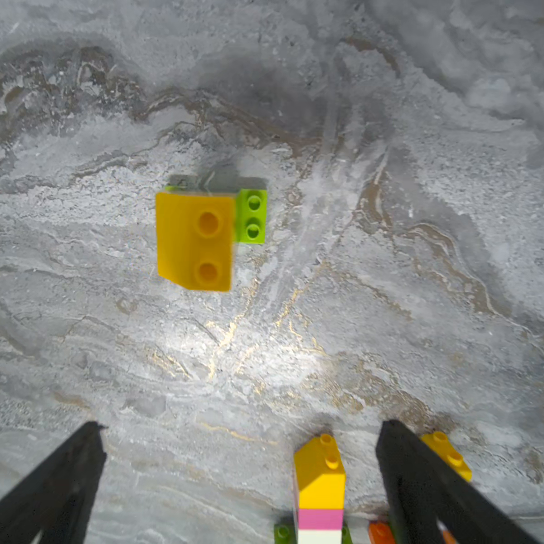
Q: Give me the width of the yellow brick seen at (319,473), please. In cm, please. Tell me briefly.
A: About 3.6 cm, judging by the image.
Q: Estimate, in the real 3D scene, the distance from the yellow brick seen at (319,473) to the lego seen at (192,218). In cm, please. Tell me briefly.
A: Looks like 19.8 cm.
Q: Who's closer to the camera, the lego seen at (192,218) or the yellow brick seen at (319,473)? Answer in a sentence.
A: It's the lego.
